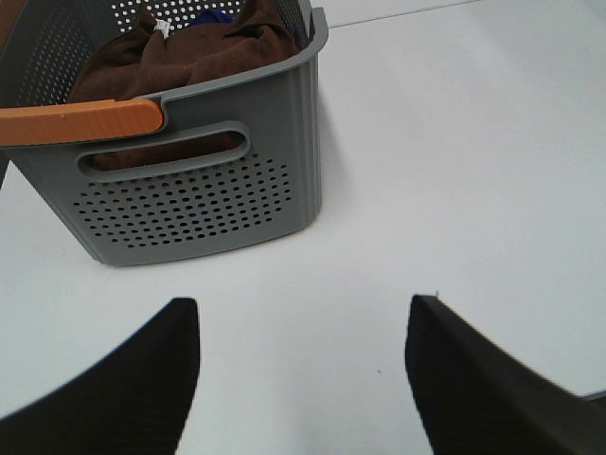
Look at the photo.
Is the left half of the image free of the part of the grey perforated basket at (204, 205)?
no

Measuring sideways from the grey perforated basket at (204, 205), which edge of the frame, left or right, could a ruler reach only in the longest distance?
right

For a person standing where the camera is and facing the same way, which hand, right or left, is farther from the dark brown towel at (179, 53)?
right

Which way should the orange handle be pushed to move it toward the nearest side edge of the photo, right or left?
left

